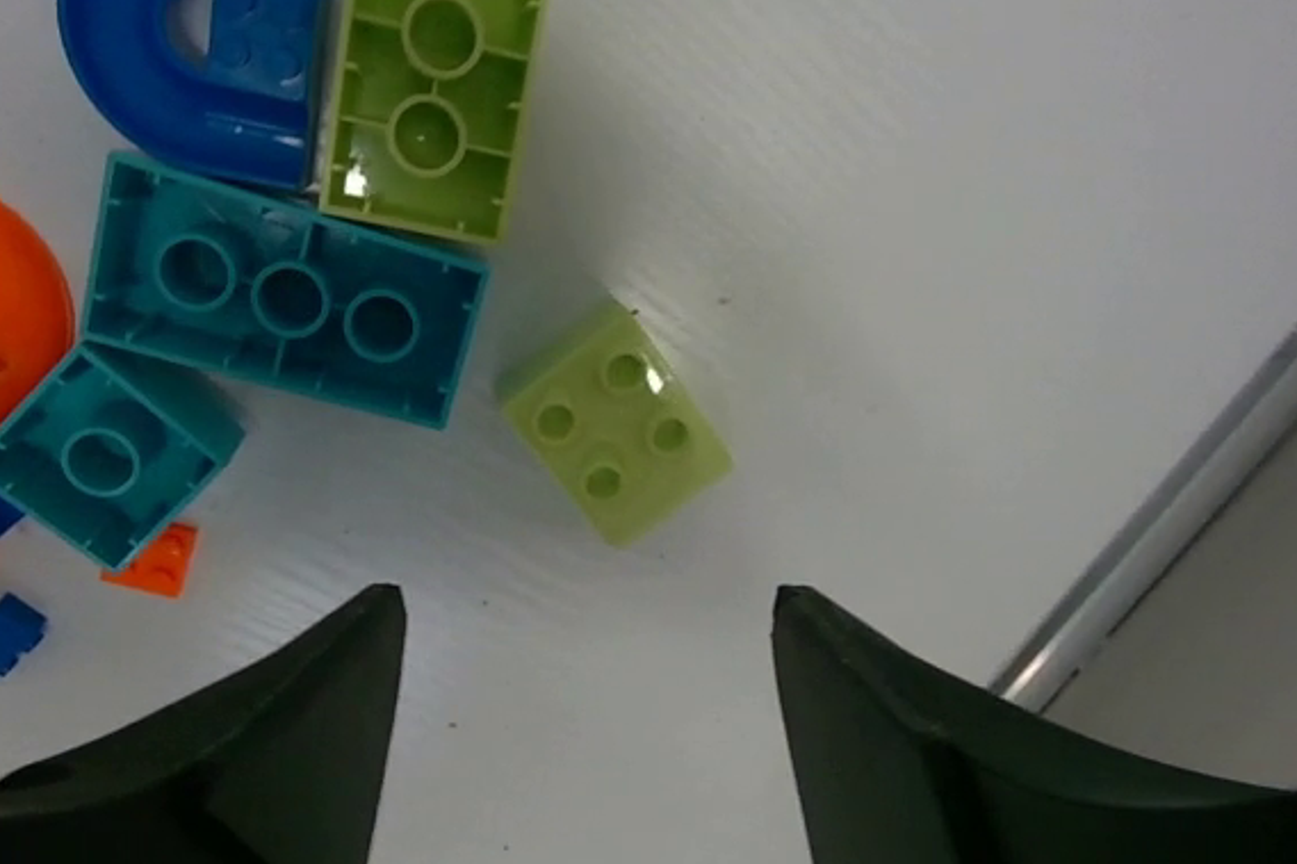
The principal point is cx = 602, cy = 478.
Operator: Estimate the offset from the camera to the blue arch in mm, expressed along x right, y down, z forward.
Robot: (-62, -61, 147)
